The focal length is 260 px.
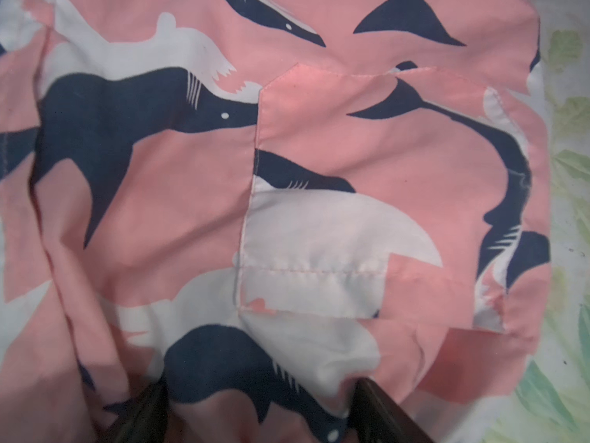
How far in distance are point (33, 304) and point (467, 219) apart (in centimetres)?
15.0

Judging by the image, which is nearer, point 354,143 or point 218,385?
point 218,385

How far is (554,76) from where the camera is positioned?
9.35 inches

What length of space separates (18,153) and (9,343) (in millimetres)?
57

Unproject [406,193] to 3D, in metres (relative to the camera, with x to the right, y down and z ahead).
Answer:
(0.042, -0.010, 0.106)

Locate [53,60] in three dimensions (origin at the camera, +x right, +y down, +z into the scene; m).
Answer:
(-0.091, -0.057, 0.090)

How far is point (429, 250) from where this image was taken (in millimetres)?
101

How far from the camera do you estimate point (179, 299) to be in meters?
0.085

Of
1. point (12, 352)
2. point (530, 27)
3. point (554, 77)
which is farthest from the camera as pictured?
point (554, 77)

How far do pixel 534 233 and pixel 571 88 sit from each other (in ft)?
0.666

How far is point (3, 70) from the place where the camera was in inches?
3.29

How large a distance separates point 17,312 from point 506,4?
258 millimetres

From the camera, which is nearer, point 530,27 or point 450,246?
point 450,246

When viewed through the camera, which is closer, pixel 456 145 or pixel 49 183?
pixel 49 183

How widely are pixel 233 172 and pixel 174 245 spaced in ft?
0.116

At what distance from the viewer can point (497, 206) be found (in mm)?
111

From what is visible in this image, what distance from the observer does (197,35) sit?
11.5 centimetres

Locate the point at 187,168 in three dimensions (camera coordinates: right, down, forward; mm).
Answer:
(-44, -20, 101)

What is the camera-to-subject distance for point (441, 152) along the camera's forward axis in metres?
0.115

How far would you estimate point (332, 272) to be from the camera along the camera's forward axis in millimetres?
92

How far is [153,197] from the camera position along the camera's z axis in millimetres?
94

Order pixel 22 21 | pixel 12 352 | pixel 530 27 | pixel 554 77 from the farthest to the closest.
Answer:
pixel 554 77, pixel 530 27, pixel 22 21, pixel 12 352

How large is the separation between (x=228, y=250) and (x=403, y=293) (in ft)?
0.207
